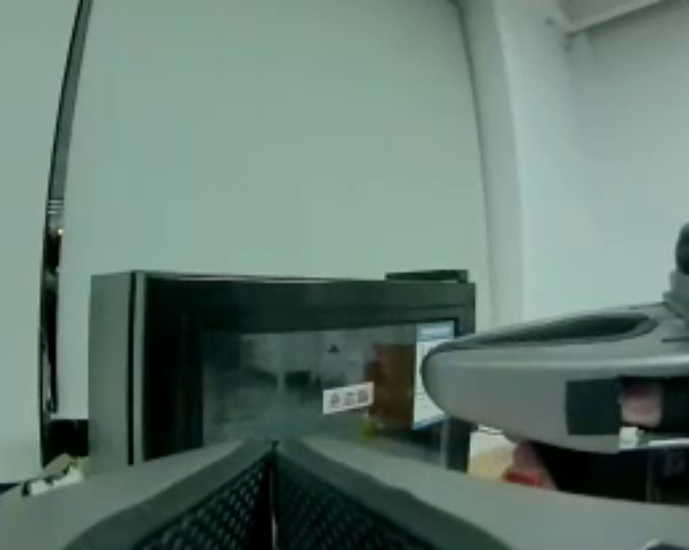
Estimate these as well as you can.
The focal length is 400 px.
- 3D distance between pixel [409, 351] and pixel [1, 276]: 92.4 cm
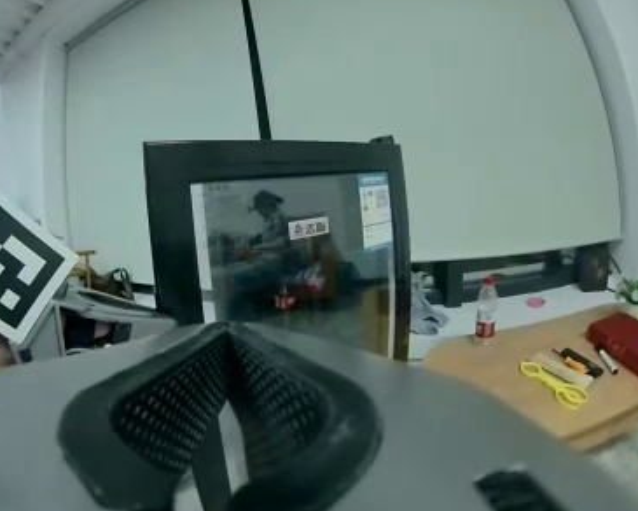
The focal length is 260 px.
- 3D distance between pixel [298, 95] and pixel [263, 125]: 22.6 cm
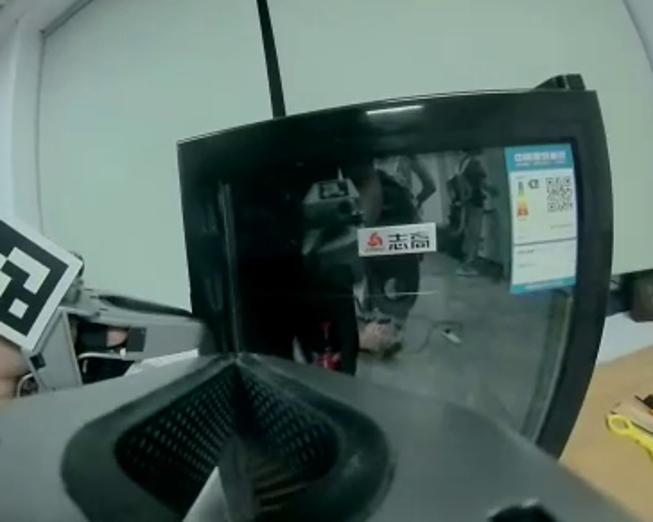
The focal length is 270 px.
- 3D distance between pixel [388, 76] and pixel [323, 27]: 32.2 cm
